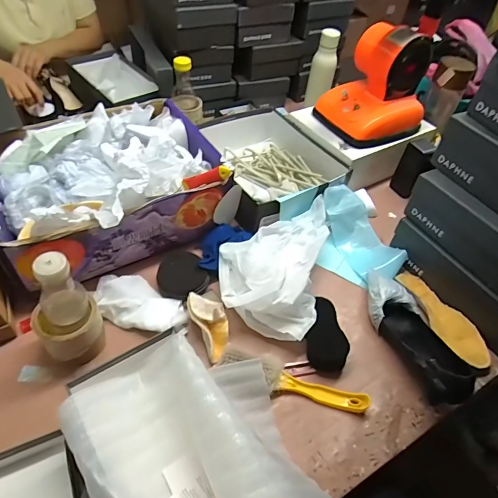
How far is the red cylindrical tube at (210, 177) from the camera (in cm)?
68.1
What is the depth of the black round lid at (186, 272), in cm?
68.7
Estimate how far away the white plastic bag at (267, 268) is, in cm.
69.6
